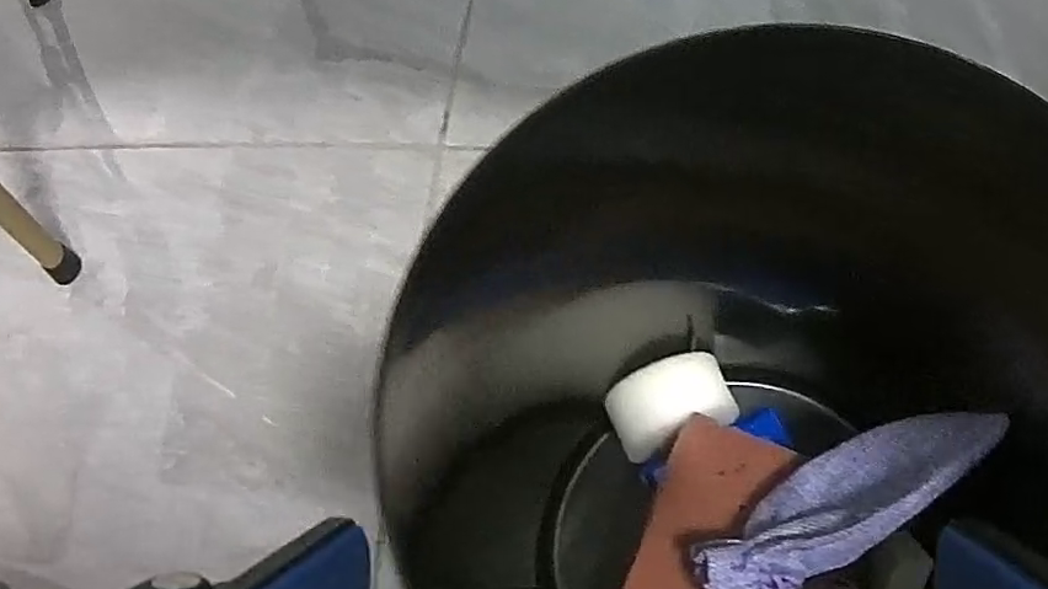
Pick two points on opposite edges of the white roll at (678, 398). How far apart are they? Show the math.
True size ≈ 5.8 cm
Opposite edges: (614, 428), (724, 378)
Size in pixels = √((724 - 614)² + (428 - 378)²) = 121 px
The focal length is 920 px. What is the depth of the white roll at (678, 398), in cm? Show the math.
Depth = focal length × true size / size in pixels = 920 × 5.8 / 121 = 44.1 cm
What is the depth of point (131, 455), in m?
0.471
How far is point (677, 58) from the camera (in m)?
0.245
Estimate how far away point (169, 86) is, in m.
0.572
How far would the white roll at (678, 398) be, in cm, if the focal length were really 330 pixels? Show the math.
Depth = focal length × true size / size in pixels = 330 × 5.8 / 121 = 15.8 cm
